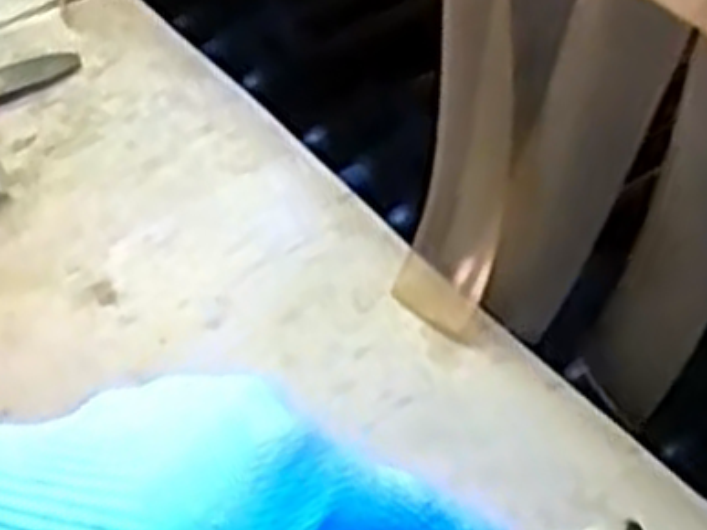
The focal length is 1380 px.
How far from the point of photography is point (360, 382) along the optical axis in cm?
62.4

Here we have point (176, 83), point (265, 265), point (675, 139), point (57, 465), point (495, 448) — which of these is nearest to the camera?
point (57, 465)

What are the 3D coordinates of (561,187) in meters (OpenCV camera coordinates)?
(0.088, -0.033, 0.596)

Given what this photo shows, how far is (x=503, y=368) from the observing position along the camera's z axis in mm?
635

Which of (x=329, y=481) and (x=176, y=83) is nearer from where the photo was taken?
(x=329, y=481)

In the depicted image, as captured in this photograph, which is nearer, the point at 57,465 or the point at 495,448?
the point at 57,465

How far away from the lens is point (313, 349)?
635 millimetres

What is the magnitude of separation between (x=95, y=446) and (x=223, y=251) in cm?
27.4

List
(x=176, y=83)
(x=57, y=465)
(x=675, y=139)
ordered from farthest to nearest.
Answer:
1. (x=176, y=83)
2. (x=675, y=139)
3. (x=57, y=465)

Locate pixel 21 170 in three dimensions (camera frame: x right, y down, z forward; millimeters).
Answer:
(-172, -49, 708)

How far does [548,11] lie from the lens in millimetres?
560

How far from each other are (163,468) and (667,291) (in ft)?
0.859

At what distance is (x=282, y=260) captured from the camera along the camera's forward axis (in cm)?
67.2

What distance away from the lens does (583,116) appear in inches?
22.49

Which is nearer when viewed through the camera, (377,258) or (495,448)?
(495,448)

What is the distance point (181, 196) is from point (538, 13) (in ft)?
0.748

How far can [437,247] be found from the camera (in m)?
0.658

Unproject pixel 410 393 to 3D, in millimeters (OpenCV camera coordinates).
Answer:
(26, 58, 623)

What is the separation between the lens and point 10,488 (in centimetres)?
39.7

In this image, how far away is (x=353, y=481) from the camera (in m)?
0.425

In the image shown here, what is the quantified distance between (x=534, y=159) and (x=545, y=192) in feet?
0.052

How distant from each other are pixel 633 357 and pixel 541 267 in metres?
0.056

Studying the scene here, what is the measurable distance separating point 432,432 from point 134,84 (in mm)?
280
